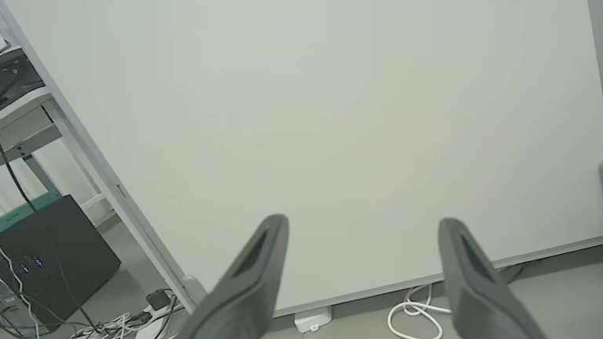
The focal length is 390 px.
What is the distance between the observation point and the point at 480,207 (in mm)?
702

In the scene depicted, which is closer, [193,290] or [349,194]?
[349,194]

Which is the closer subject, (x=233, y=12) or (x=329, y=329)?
(x=233, y=12)

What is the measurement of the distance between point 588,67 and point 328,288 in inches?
26.99

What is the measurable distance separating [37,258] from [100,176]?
1116 millimetres

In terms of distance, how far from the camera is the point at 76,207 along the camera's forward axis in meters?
2.152

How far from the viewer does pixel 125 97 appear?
832mm

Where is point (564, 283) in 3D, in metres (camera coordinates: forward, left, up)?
(0.684, -0.535, -0.230)

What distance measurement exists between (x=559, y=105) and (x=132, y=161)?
2.798 ft

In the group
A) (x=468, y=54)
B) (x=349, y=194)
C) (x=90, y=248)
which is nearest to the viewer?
(x=468, y=54)

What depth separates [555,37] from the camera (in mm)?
559

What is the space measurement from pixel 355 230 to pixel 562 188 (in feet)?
1.362

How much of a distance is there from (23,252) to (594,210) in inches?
82.11

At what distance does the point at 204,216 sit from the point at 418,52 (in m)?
0.574

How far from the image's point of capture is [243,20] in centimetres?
70.0

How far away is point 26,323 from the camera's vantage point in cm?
174.4

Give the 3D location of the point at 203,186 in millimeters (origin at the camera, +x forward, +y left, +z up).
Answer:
(867, 206, -39)

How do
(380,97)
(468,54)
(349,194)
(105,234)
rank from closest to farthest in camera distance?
(468,54) < (380,97) < (349,194) < (105,234)

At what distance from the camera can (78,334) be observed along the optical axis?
1530mm

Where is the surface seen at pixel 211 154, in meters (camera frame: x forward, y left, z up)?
(0.828, 0.182, 0.028)

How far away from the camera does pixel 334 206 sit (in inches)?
31.26

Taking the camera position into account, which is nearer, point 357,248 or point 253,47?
point 253,47

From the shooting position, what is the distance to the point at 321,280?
883 millimetres
